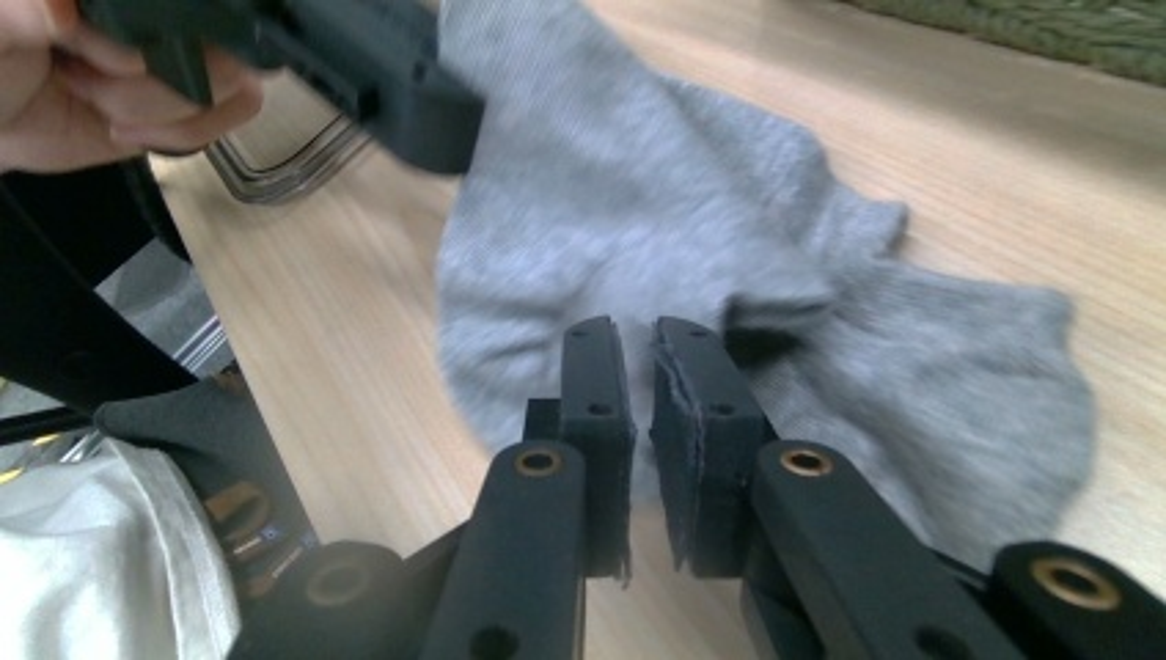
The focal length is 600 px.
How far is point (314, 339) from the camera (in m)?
0.18
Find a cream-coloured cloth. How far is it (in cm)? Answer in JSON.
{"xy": [114, 578], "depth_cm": 18.8}
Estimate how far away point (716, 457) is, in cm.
6.8
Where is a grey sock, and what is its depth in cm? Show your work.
Position in the image: (653, 202)
Edge pixels: (457, 205), (1062, 351)
Size in the image = √((1062 - 457)² + (351 - 205)²) = 622 px
Actual size ≈ 11.4 cm
Depth = focal length · actual size / size in the image = 600 · 11.4 / 622 = 11.0 cm
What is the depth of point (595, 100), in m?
0.12
